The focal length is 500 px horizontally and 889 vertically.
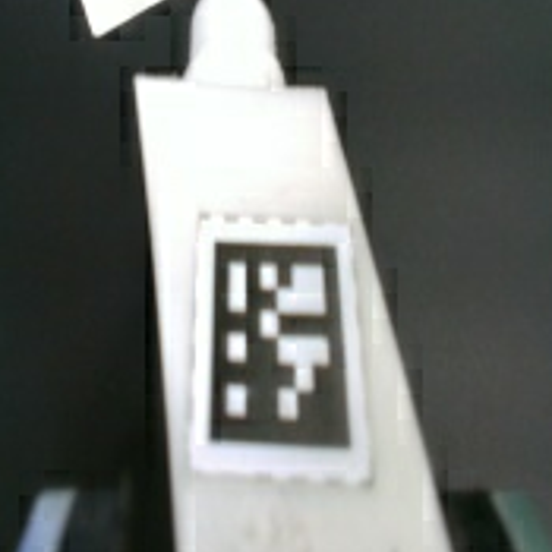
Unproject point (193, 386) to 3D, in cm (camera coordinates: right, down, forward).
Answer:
(-1.2, 0.9, 7.2)

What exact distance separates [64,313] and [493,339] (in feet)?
0.337

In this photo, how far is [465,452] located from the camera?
0.370ft

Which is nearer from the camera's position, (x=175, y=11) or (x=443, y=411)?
(x=443, y=411)

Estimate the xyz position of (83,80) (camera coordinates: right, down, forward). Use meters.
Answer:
(-0.056, -0.032, 0.142)

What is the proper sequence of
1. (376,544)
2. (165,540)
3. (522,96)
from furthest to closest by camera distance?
(522,96) → (165,540) → (376,544)

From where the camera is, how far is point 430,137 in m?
0.144

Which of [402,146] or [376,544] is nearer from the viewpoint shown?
[376,544]

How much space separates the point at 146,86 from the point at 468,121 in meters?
0.103

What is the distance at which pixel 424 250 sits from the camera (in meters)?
0.131

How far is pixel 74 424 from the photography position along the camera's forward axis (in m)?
0.108

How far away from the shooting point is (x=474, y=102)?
0.150 metres

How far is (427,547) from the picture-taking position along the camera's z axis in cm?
6.9

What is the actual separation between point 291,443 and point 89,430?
0.057 meters

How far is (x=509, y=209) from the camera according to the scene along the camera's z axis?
5.41 inches

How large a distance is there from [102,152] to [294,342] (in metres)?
0.081

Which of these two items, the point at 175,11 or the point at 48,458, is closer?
the point at 48,458

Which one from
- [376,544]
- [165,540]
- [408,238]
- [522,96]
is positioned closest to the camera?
[376,544]

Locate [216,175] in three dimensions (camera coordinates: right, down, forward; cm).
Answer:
(-1.0, -1.0, 8.4)

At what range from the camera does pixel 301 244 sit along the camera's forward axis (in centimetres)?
8.2

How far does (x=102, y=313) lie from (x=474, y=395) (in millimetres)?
88

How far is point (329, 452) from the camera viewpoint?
0.071 m

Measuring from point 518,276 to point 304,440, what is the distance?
0.083 m
